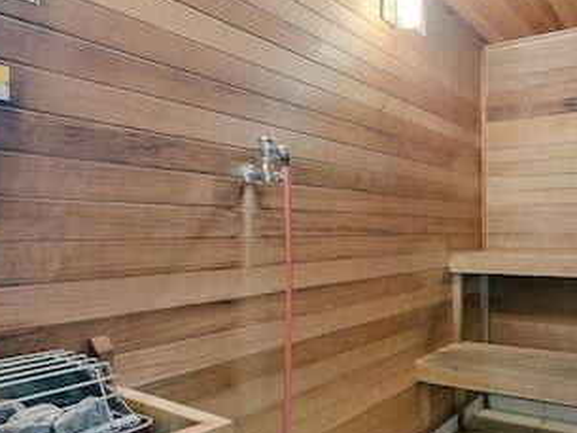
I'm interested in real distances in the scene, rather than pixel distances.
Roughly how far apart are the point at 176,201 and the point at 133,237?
6.3 inches

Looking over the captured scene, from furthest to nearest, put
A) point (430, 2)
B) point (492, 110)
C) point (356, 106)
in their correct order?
1. point (492, 110)
2. point (430, 2)
3. point (356, 106)

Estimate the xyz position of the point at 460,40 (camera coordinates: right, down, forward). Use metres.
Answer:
(0.97, -0.98, 3.05)

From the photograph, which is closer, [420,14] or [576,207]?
[420,14]

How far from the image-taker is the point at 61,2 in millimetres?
1310

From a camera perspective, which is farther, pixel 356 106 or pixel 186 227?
pixel 356 106

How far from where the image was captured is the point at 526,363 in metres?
2.56

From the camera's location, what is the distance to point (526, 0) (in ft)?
8.87

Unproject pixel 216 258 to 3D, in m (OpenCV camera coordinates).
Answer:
(-0.19, 0.12, 1.64)

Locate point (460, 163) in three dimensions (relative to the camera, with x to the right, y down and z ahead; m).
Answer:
(0.97, -0.30, 3.05)

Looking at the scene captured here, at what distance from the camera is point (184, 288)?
1548mm

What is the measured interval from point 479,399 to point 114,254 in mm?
2656

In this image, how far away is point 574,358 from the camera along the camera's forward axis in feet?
8.66

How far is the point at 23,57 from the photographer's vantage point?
124 cm

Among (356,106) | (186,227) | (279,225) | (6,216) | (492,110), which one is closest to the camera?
(6,216)

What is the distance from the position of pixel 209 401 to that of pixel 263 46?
1.08 meters

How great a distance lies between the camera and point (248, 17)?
1752mm

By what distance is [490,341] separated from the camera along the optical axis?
10.8 ft

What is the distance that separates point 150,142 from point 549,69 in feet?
8.41

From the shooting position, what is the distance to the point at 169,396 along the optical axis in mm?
1492

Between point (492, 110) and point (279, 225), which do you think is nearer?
point (279, 225)

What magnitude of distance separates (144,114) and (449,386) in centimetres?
208

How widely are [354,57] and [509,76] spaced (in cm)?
150
